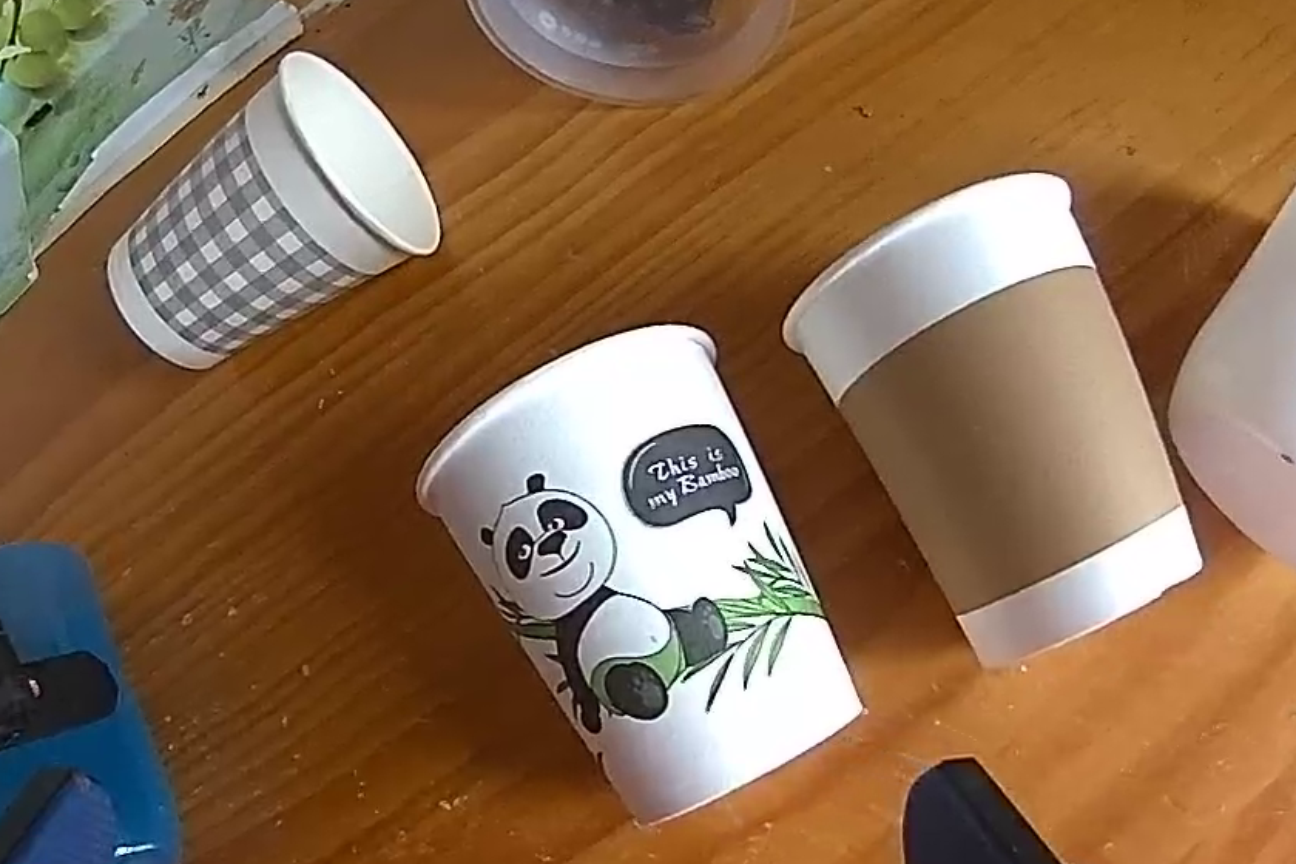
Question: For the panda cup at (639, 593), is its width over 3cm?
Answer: yes

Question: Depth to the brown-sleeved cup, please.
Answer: roughly 15.4cm

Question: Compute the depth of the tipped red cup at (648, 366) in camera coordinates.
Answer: no tipped red cup visible

